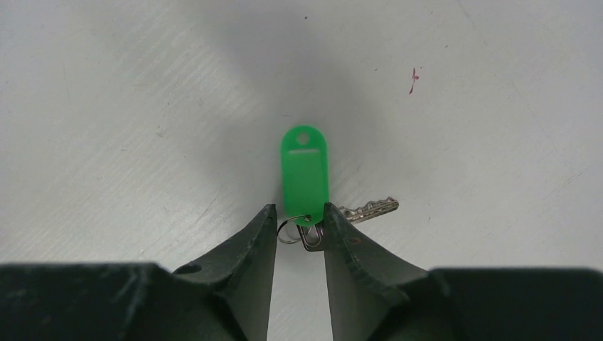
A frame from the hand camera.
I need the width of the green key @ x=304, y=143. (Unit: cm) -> Approximately 2.2 centimeters.
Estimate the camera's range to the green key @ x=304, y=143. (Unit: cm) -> 14.5 centimeters, roughly.
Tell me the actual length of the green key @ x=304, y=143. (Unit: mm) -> Around 49 millimeters, longest side.
